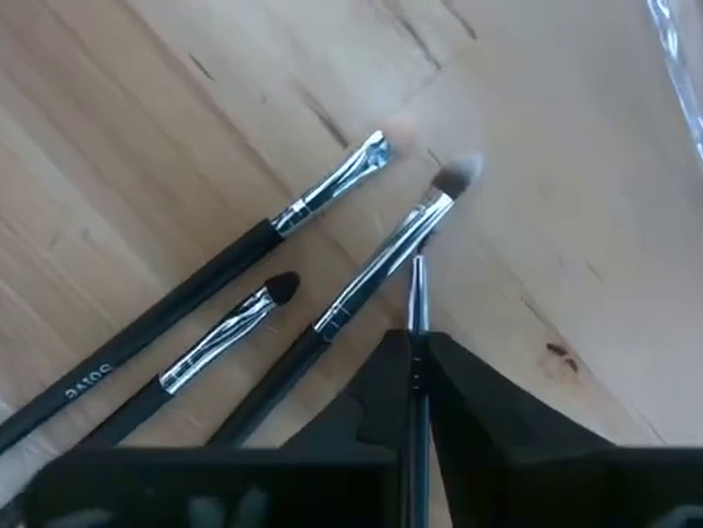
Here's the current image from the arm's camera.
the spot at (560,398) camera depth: 111 mm.
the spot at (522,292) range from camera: 107 mm.
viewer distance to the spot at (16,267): 100 mm.
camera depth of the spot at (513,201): 104 mm.
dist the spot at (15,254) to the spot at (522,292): 108 mm.
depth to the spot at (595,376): 110 mm.
